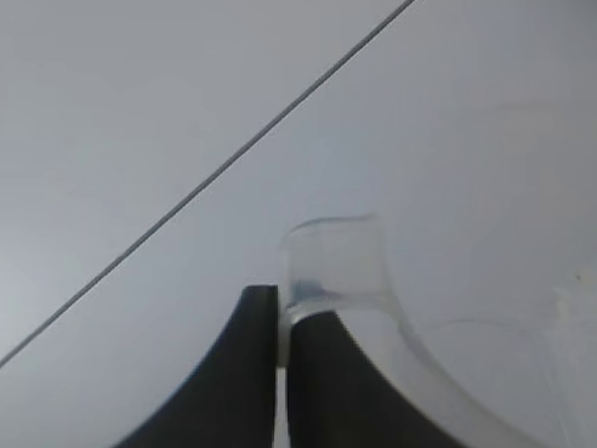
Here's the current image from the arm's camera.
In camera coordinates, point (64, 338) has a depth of 0.485 m.
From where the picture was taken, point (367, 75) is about 0.448 m away.
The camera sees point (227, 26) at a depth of 0.468 m.
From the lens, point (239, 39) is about 0.466 m away.
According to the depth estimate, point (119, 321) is 0.477 m from the camera.
